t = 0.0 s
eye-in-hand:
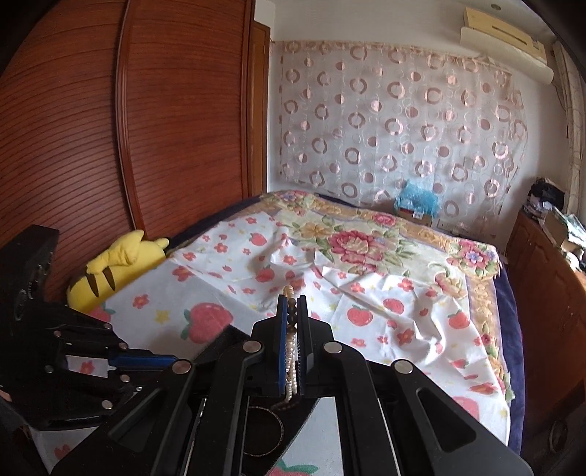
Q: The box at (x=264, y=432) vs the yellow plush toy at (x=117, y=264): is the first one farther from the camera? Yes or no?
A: no
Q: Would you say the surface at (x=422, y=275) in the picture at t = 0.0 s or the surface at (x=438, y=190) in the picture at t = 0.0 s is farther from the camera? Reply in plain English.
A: Looks like the surface at (x=438, y=190) in the picture at t = 0.0 s.
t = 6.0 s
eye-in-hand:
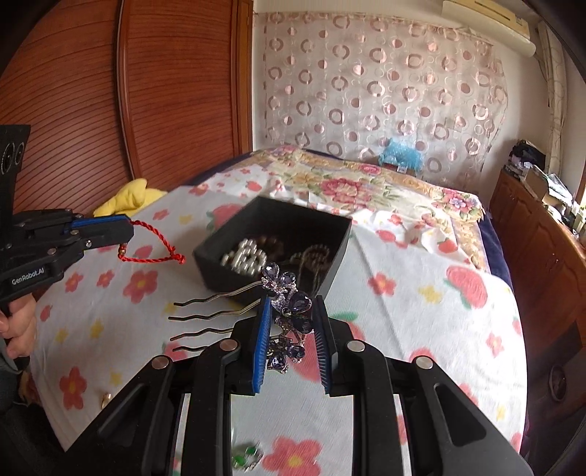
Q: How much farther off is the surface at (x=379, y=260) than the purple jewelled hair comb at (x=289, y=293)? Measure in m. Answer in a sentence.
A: The surface at (x=379, y=260) sits 0.161 m further back.
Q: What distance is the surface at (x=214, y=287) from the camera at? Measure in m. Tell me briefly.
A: 0.231 m.
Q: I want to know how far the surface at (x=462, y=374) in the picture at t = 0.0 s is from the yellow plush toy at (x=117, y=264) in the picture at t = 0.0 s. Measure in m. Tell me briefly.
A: 0.968 m or so.
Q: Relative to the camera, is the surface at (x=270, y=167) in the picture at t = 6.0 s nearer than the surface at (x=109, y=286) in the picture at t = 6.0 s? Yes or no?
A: no
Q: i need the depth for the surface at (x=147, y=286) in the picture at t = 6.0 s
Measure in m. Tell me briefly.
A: 0.239 m, roughly.
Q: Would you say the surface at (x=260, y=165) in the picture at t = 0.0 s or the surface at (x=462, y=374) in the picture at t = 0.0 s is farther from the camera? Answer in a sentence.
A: The surface at (x=260, y=165) in the picture at t = 0.0 s is further away.
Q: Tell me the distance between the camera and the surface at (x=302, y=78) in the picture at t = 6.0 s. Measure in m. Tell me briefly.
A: Depth: 1.642 m.
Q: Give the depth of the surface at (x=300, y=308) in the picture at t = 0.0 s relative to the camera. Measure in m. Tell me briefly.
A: 0.108 m.
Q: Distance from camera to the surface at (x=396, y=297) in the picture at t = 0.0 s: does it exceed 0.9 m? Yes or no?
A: no
